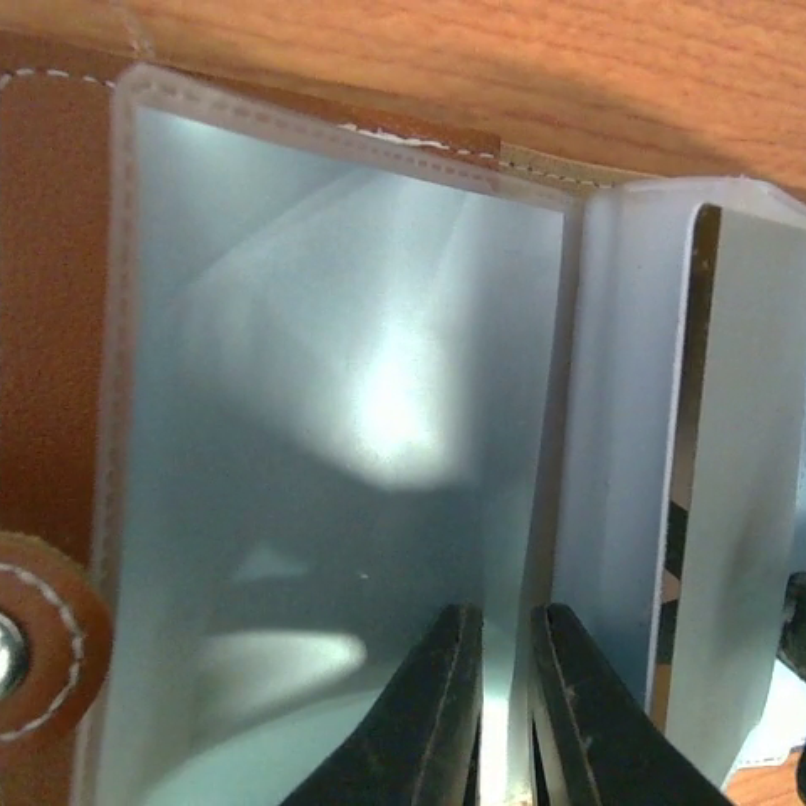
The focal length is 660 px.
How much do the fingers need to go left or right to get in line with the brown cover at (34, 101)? left: 49 mm
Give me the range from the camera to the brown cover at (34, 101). about 67 mm
